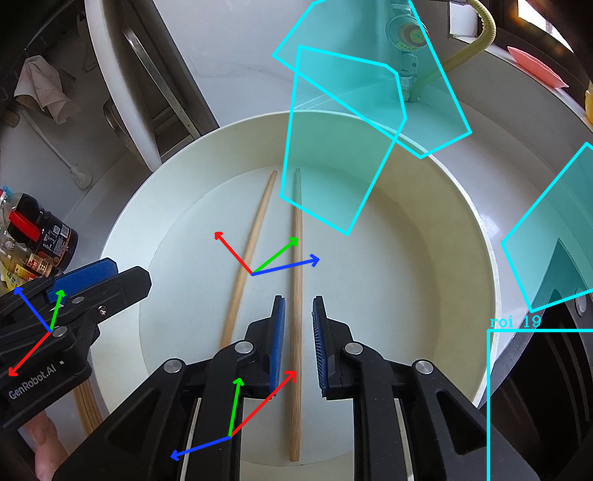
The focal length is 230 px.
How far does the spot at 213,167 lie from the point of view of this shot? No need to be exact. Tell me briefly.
About 210 mm.
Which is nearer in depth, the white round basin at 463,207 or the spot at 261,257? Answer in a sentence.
That's the white round basin at 463,207.
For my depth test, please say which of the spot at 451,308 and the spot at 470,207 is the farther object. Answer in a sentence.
The spot at 451,308 is the more distant one.
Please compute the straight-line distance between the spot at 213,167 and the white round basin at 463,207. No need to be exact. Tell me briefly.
roughly 218 mm
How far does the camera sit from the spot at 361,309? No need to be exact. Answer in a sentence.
Its depth is about 145 mm.
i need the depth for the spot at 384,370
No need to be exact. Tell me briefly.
64 mm or so.
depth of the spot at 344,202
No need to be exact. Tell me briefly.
Roughly 183 mm.
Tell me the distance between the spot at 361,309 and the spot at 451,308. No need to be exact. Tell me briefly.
Estimated: 62 mm.
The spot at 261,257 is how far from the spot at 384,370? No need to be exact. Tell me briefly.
Estimated: 132 mm.
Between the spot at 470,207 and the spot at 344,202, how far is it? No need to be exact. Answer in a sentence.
That's roughly 104 mm.
